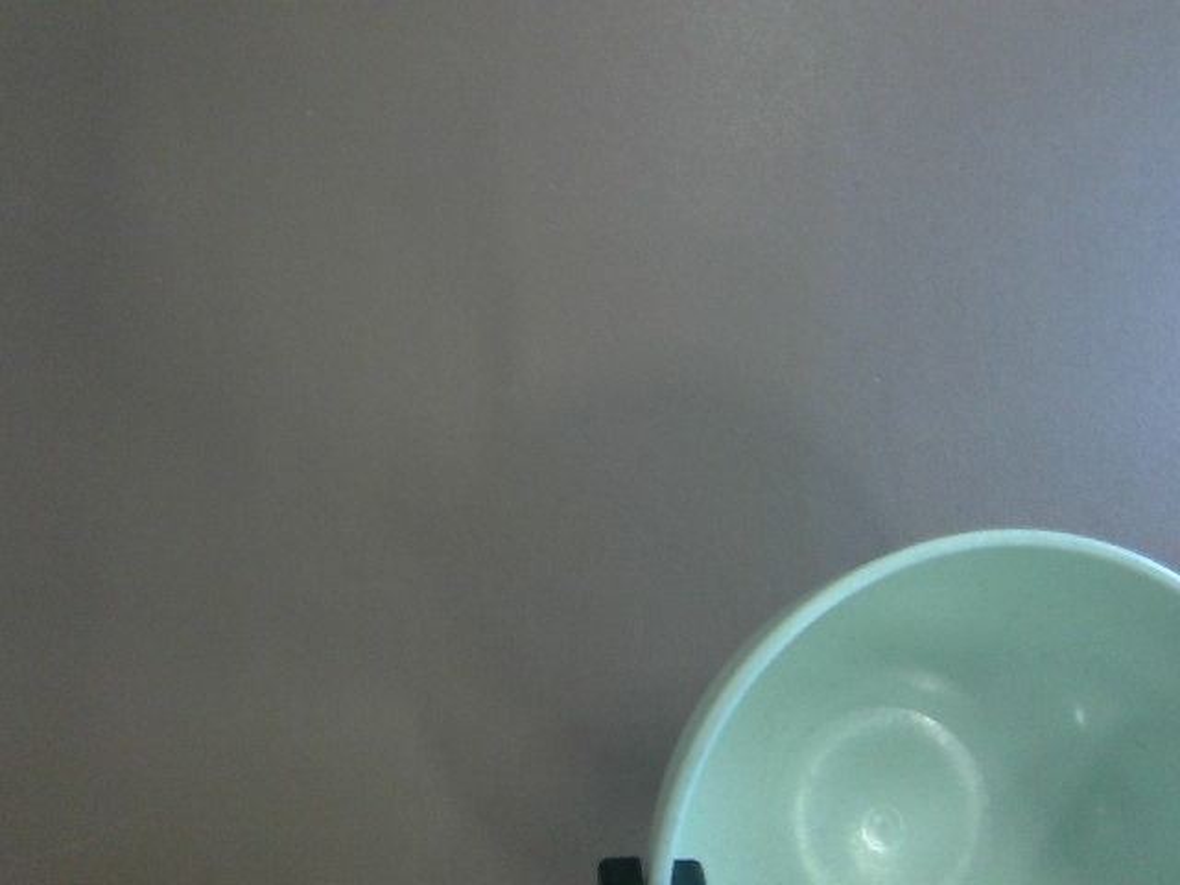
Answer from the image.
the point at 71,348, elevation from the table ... 0 mm
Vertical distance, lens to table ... 227 mm
